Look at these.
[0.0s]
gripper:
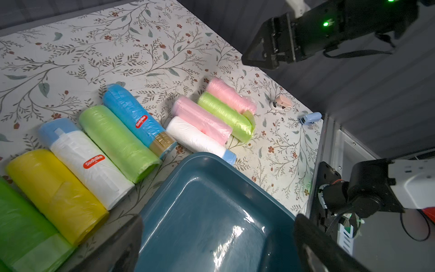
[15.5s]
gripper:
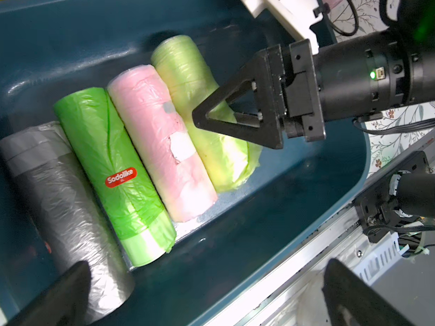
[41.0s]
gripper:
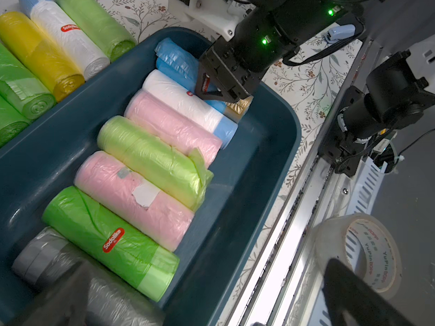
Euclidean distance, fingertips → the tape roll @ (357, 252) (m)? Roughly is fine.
0.36
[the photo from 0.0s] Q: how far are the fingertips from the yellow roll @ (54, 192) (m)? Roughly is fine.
0.23
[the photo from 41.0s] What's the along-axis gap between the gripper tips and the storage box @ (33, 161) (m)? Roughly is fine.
0.15
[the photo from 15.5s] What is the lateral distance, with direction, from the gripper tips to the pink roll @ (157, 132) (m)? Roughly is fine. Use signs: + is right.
-0.04
